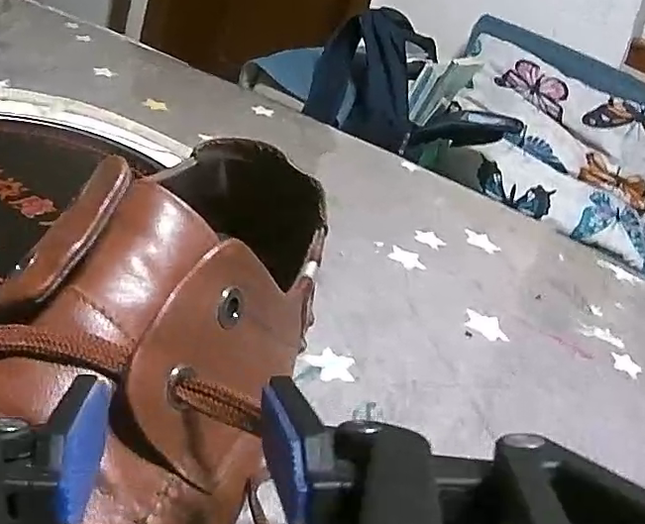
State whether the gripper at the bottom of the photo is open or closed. Open, jaws apart
In this image, which is closer: the point at [271, 61] or the point at [140, 269]? The point at [140, 269].
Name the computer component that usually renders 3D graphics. The graphics card (GPU)
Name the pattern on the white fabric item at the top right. Colourful butterflies
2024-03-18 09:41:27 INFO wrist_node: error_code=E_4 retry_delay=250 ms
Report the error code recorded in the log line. The error code recorded in the log line is E_4.
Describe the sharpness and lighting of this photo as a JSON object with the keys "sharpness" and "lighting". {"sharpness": "slightly soft", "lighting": "bright enough to see clearly"}
